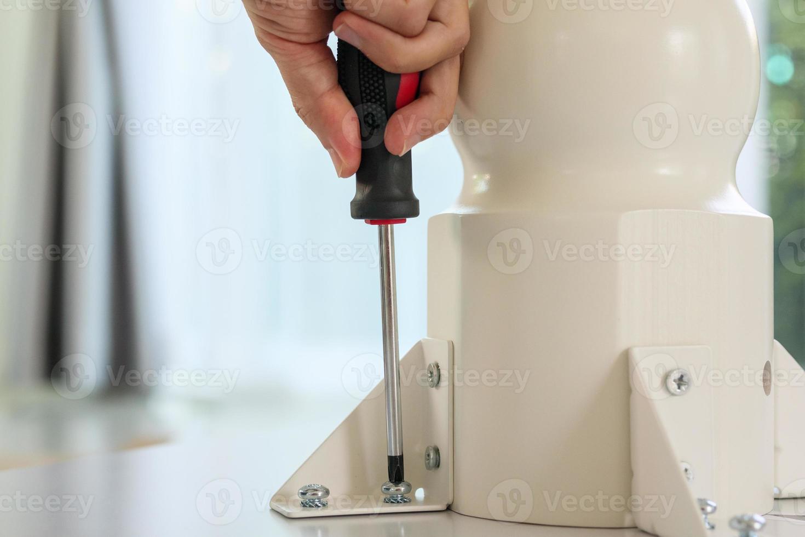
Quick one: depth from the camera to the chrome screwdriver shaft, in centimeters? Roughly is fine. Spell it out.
Forty-three centimetres.
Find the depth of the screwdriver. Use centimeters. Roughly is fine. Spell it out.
Forty-one centimetres.
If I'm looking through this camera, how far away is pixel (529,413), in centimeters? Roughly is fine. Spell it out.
Forty centimetres.
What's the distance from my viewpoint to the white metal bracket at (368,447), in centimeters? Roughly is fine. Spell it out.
Forty-five centimetres.
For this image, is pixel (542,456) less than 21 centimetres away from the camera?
No.
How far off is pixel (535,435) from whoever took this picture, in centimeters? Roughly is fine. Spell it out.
Forty centimetres.
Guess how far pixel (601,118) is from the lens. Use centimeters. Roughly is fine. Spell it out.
Forty-one centimetres.
